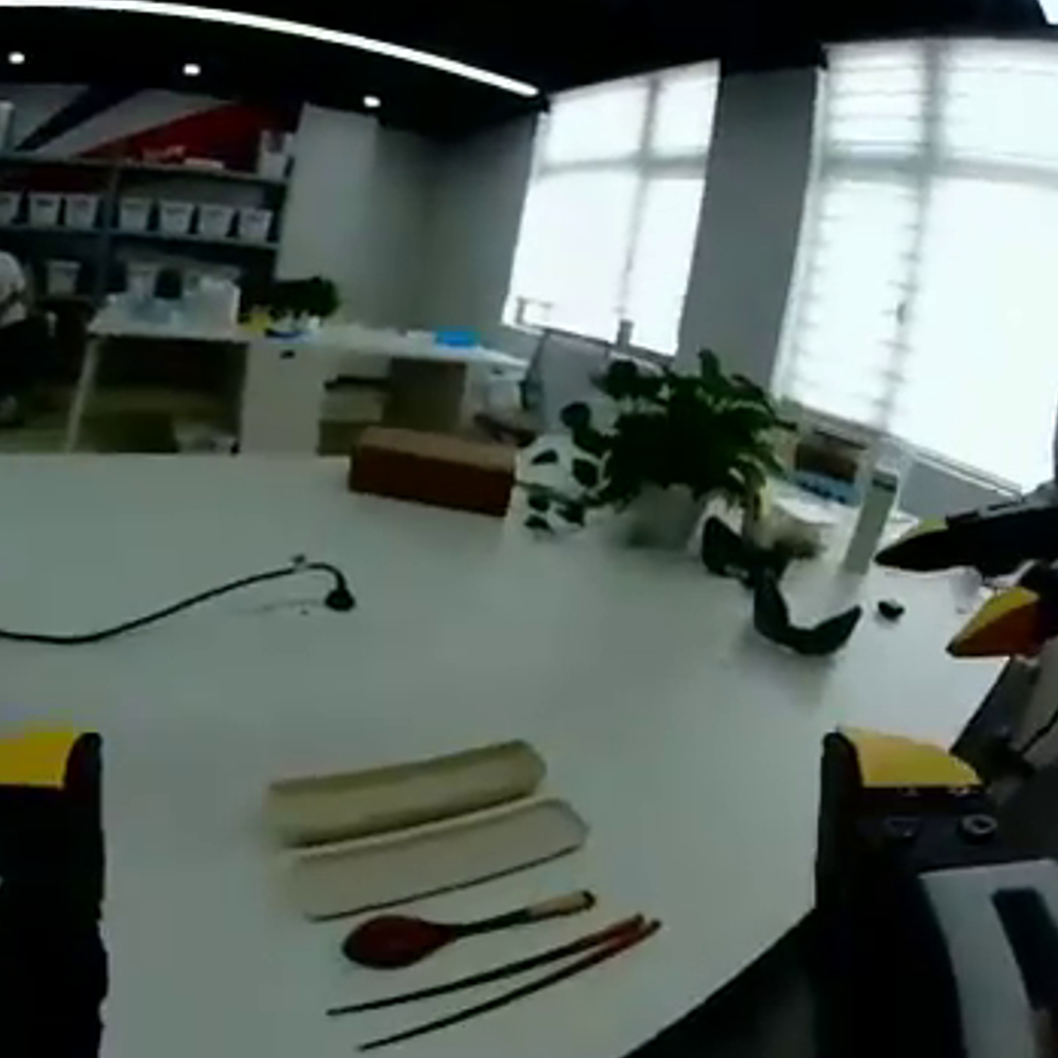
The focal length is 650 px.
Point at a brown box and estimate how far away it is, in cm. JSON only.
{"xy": [454, 472], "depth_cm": 116.1}
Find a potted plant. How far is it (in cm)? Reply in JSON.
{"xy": [682, 442], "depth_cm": 111.9}
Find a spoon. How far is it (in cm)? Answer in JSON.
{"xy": [393, 940], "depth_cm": 32.2}
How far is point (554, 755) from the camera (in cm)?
55.5
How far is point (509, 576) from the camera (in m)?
0.933
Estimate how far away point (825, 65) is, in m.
2.459
